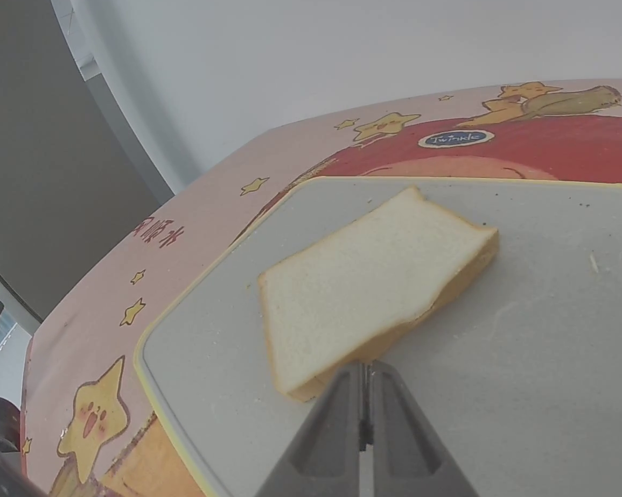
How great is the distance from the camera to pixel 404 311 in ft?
0.30

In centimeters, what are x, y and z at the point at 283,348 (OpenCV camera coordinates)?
(-1.1, 3.7, 10.3)

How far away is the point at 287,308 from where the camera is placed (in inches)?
4.56

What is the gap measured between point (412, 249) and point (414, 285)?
0.02 m

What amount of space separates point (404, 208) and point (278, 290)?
70 mm

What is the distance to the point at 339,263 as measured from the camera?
122 millimetres

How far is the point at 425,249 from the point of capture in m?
0.10

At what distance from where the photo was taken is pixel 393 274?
105 mm

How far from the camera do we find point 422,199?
128 millimetres

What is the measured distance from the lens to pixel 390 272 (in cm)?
10.6

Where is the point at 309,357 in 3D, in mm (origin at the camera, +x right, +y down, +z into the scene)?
(-1, 38, 94)

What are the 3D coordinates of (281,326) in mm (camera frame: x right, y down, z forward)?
(-12, 31, 110)

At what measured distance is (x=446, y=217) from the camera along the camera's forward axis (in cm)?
11.1

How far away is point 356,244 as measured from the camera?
4.95 inches

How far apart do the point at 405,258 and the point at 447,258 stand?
0.66 inches
